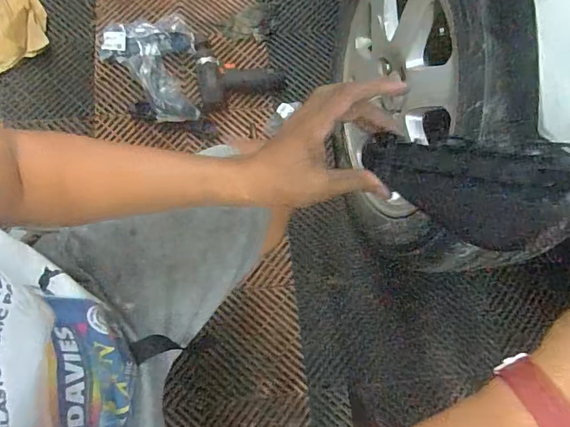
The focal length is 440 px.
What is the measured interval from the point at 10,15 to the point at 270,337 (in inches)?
34.93

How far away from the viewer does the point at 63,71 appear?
0.94 m

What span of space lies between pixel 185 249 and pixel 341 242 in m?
0.45

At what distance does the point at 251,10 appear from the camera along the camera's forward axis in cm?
104.9

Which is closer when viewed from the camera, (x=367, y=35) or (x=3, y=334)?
(x=3, y=334)

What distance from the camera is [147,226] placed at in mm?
536

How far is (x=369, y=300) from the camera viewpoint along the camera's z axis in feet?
3.02

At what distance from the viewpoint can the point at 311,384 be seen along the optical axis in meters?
0.88

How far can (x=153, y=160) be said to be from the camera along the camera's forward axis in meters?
0.41

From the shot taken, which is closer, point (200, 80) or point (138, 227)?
point (138, 227)

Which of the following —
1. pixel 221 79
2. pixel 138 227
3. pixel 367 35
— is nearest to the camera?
pixel 138 227

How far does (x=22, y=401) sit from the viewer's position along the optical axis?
32.0 centimetres

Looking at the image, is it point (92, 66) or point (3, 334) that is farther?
point (92, 66)

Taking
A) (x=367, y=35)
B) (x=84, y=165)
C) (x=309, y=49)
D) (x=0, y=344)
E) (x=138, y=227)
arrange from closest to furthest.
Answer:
(x=0, y=344) < (x=84, y=165) < (x=138, y=227) < (x=367, y=35) < (x=309, y=49)

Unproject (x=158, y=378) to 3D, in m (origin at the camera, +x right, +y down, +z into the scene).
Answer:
(-0.155, 0.196, 0.532)

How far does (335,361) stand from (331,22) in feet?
2.49

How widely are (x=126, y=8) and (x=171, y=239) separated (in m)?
0.75

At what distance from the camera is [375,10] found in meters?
0.77

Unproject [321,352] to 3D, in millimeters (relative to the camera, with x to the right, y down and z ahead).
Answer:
(67, 270, 896)

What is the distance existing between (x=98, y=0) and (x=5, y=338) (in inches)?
37.36

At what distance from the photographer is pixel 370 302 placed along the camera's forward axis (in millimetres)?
922

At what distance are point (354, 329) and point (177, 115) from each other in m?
0.57

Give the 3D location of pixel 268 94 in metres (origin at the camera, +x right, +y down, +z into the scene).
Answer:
(-0.041, -0.274, 0.991)
